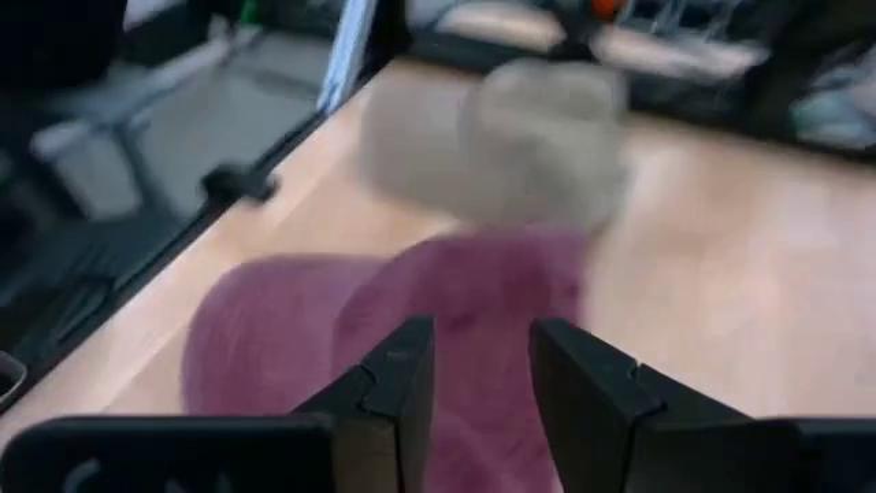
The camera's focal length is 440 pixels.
Q1. The maroon cloth at (296, 314), left or right of the fingertips, and how much? Answer in a sentence.
A1. The left-right offset of the maroon cloth at (296, 314) with respect to the end effector is 0.080 m to the left.

Q2. How far must the end effector move forward until its tips are level with the maroon cloth at (296, 314)? Answer in a sentence.
A2. The along-axis distance from the fingertips to the maroon cloth at (296, 314) works out to 0.092 m.

